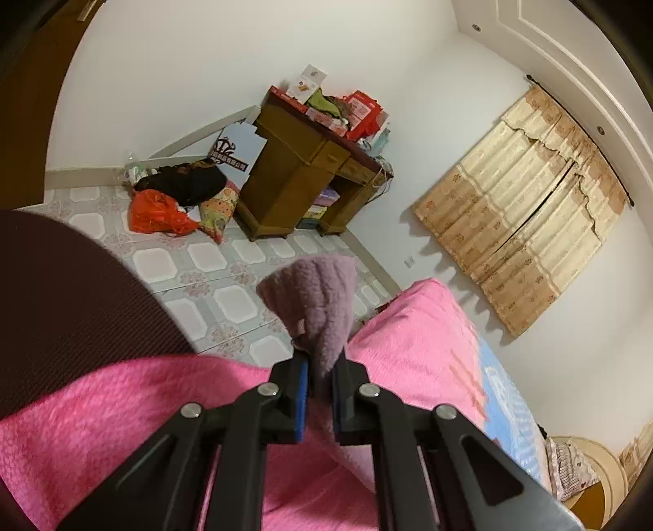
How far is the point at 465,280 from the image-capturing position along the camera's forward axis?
1.766 meters

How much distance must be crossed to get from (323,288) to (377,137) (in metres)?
2.029

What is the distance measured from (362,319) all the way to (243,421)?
1.529 m

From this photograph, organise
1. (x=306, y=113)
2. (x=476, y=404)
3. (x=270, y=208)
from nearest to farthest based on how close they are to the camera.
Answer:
1. (x=476, y=404)
2. (x=306, y=113)
3. (x=270, y=208)

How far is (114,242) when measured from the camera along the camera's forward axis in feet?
2.388

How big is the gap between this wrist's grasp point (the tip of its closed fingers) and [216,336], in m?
0.787

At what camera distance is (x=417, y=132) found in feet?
5.631

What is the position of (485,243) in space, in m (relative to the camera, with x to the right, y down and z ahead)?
(1.289, -0.279, 1.589)

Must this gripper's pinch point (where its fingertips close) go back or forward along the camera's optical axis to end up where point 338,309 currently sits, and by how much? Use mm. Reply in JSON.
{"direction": "back", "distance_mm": 26}

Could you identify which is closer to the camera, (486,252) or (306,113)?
(306,113)

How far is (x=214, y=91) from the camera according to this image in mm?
873

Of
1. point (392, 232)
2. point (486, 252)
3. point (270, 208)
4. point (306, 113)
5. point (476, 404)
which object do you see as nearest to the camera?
point (476, 404)

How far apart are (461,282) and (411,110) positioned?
153.7 cm

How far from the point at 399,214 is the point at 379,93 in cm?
106.3

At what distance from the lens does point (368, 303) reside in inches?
67.77

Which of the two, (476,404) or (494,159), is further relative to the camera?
(494,159)

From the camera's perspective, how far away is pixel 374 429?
6.2 cm

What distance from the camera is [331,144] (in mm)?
1087

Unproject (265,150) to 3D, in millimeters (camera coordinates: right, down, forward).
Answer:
(-286, -702, 1196)

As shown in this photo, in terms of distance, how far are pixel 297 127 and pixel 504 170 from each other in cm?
159.5

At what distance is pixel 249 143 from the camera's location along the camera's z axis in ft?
3.828

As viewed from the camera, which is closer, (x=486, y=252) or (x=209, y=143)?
(x=209, y=143)

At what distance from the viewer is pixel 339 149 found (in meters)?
1.159

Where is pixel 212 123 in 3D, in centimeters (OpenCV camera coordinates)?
(-55.8, -82.0, 102.7)

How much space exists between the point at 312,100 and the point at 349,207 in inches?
36.48

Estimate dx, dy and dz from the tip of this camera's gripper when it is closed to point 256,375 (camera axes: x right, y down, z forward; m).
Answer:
(-0.054, 0.048, 0.071)

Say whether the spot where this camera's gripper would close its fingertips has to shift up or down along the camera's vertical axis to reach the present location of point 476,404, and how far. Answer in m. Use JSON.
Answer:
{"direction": "down", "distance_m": 0.301}
